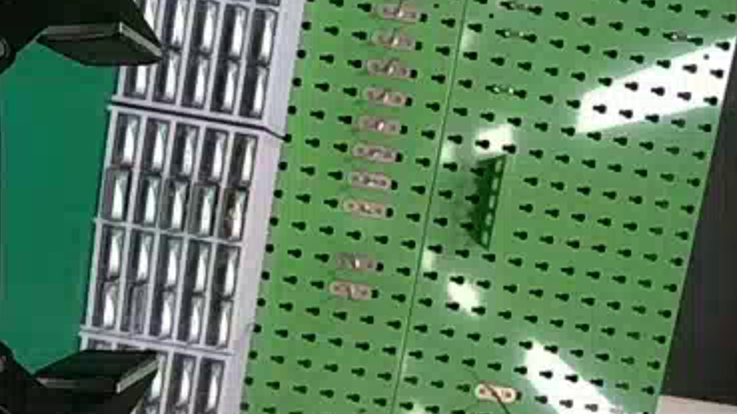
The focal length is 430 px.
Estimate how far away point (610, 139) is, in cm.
77.3
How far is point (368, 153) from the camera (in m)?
0.767
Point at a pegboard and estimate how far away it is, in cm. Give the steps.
Position in the image: (504, 109)
Edge pixels: (282, 170), (693, 233)
Apparent span = √((693 − 282)² + (233 − 170)²) = 416 px
True span ≈ 75.9 cm
Distance = focal length × true span ÷ apparent span = 430 × 75.9 ÷ 416 = 78.5 cm
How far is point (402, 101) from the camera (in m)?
0.763
